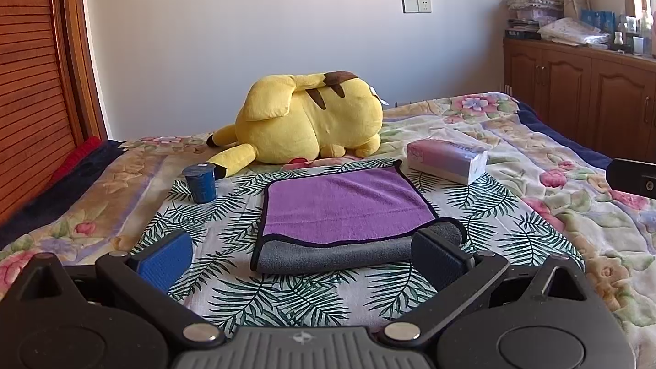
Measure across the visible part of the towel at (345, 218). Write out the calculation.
Actual span ≈ 29.3 cm
Endpoints: (258, 229), (432, 208)
Span in the image = sqrt((432 - 258)^2 + (229 - 208)^2) = 175 px
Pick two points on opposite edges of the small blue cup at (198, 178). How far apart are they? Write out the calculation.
Actual span ≈ 8.2 cm
Endpoints: (198, 163), (200, 203)
Span in the image = sqrt((200 - 198)^2 + (203 - 163)^2) = 40 px
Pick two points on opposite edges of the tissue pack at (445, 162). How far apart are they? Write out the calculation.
Actual span ≈ 7.9 cm
Endpoints: (444, 179), (448, 140)
Span in the image = sqrt((448 - 444)^2 + (179 - 140)^2) = 39 px
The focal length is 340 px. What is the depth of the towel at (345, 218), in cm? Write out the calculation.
Distance from the camera = focal length * actual span / span in the image = 340 * 29.3 / 175 = 56.9 cm
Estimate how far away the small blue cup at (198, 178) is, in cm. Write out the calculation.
Distance from the camera = focal length * actual span / span in the image = 340 * 8.2 / 40 = 69.7 cm
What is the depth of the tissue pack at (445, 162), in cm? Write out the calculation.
Distance from the camera = focal length * actual span / span in the image = 340 * 7.9 / 39 = 68.9 cm
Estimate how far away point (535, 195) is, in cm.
57.0
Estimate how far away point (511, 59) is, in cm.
174.7
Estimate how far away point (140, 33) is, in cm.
171.3
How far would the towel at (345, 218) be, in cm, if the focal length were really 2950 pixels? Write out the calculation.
Distance from the camera = focal length * actual span / span in the image = 2950 * 29.3 / 175 = 493.9 cm
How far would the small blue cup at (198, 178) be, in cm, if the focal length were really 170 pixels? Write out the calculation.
Distance from the camera = focal length * actual span / span in the image = 170 * 8.2 / 40 = 34.8 cm
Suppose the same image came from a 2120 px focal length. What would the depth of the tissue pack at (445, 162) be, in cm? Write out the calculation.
Distance from the camera = focal length * actual span / span in the image = 2120 * 7.9 / 39 = 429.4 cm
